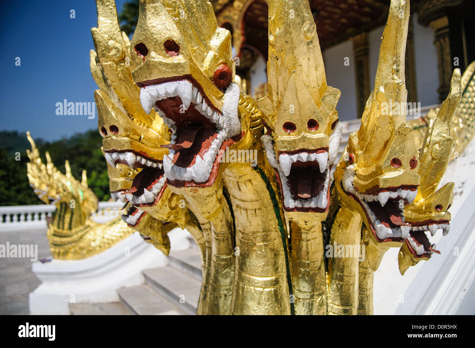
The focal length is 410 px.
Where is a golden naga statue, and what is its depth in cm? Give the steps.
Pixel: (71, 210)
Endpoints: (26, 133), (99, 251)
Size in pixels = √((99 - 26)² + (251 - 133)²) = 139 px
True size ≈ 107.2 cm
Depth = focal length × true size / size in pixels = 410 × 107.2 / 139 = 316.2 cm
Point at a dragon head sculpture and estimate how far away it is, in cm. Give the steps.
Pixel: (430, 181)
Endpoints: (403, 274), (455, 69)
Size in pixels = √((455 - 403)² + (274 - 69)²) = 211 px
True size ≈ 64.9 cm
Depth = focal length × true size / size in pixels = 410 × 64.9 / 211 = 126.1 cm
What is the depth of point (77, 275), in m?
2.926
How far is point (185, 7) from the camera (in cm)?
89.8
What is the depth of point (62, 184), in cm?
315.9
